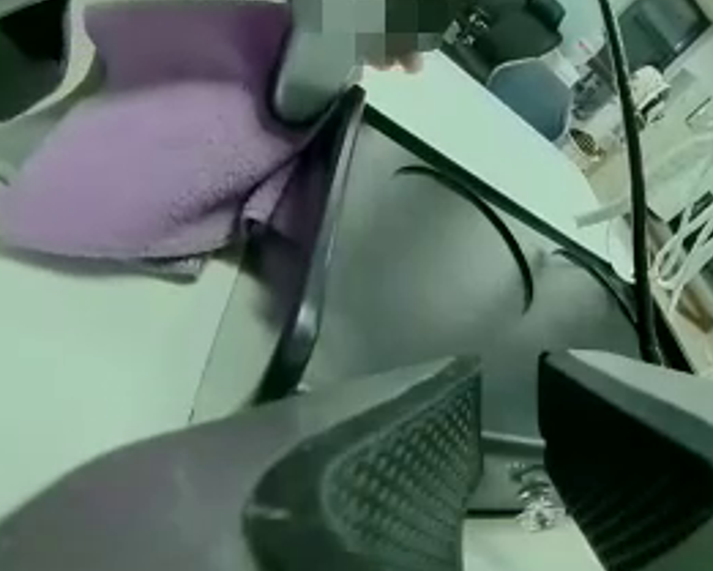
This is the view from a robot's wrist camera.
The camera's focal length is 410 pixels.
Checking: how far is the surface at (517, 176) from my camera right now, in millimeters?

I'd say 528 mm.

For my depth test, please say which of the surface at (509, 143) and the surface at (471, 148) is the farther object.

Farther: the surface at (509, 143)

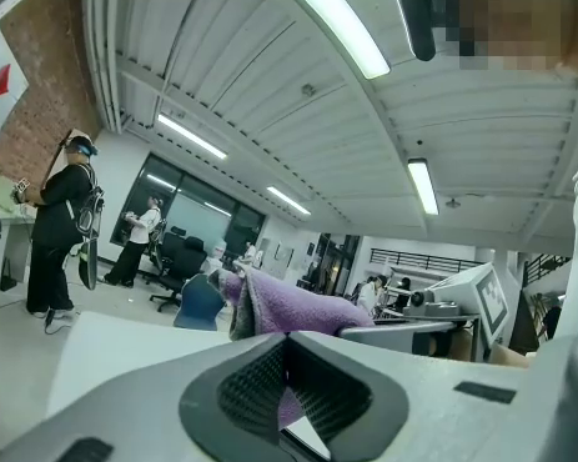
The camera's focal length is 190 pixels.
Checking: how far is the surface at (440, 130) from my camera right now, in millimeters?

I'd say 1597 mm.

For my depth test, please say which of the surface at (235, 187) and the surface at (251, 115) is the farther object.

Farther: the surface at (235, 187)

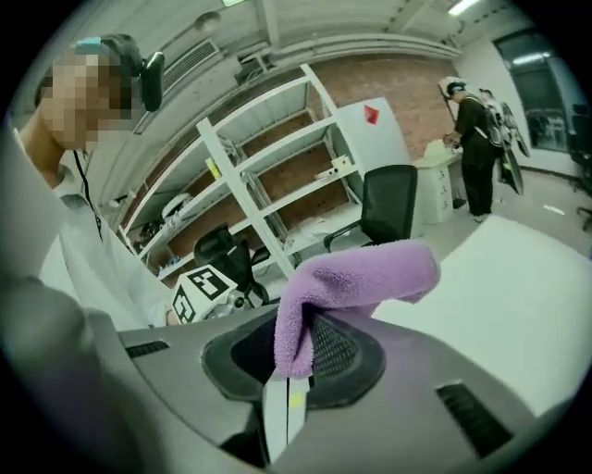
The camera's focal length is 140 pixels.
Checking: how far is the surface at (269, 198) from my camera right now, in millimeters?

I'd say 1781 mm.

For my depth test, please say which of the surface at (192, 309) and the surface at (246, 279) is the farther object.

Farther: the surface at (246, 279)

